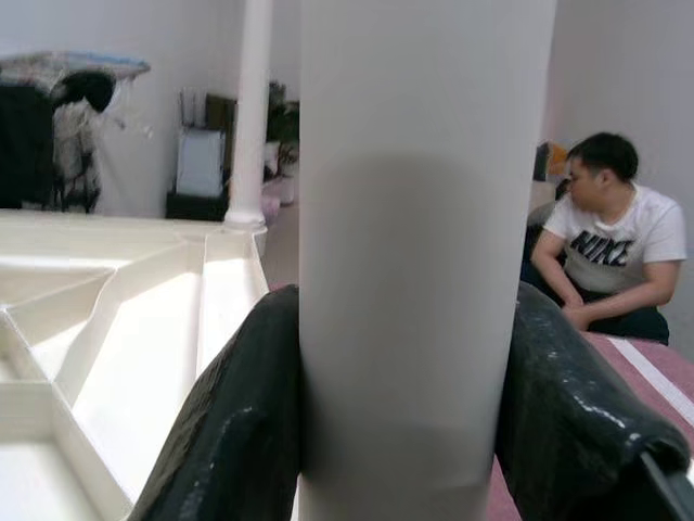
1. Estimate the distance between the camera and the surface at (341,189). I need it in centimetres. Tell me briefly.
About 6.1 centimetres.
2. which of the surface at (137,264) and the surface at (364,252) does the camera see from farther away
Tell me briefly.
The surface at (137,264) sits farther back.
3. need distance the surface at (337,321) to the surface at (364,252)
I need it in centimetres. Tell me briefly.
I get 1.1 centimetres.
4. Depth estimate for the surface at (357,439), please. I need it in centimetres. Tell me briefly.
I'd say 6.6 centimetres.
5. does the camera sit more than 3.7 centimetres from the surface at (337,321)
Yep
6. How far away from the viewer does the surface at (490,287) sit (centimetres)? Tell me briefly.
It's 6.1 centimetres away.
